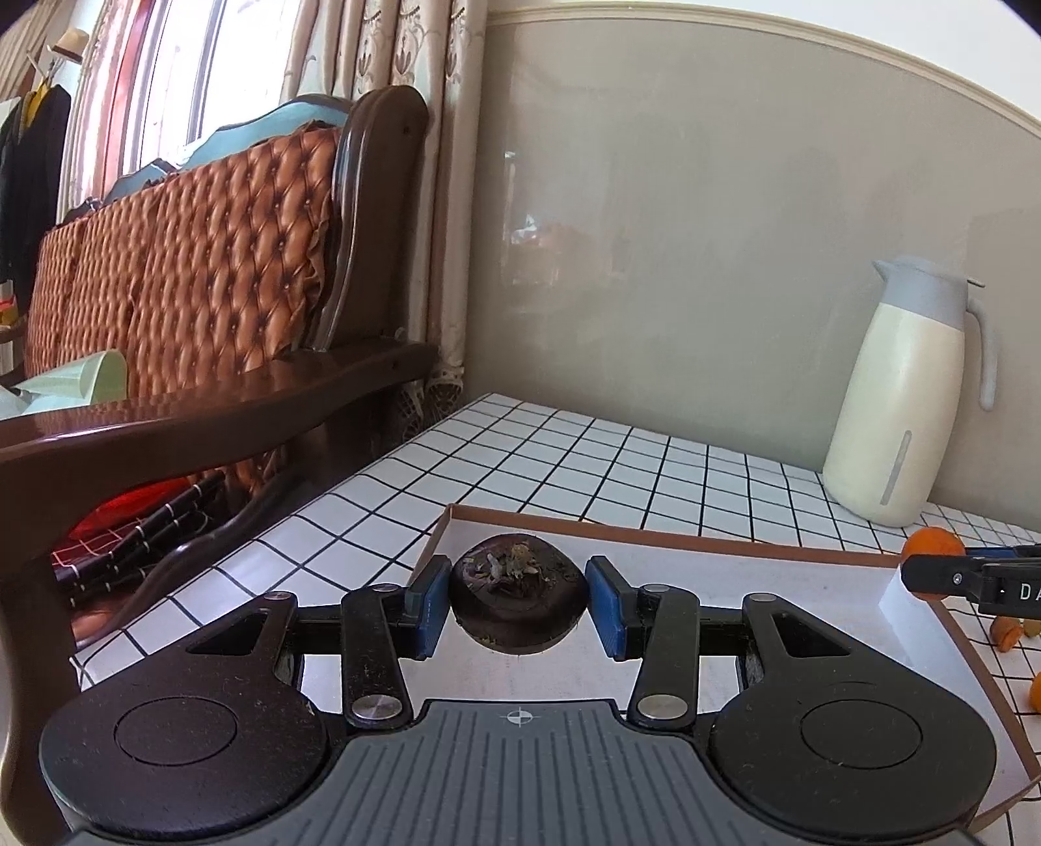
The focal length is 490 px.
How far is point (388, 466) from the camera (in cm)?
42.3
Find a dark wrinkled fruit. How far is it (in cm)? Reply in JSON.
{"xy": [518, 595], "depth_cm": 12.6}
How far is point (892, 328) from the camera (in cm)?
35.8
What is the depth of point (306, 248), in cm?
47.9
